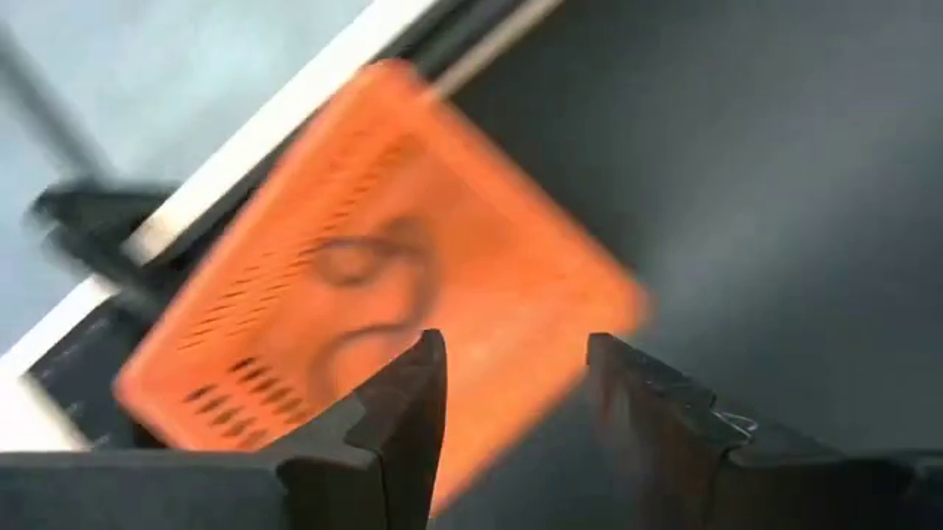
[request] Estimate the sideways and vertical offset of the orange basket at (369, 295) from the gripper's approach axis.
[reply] Move 2.3 in to the left and 1.2 in down.
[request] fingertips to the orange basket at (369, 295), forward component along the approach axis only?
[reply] 4.1 in ahead.
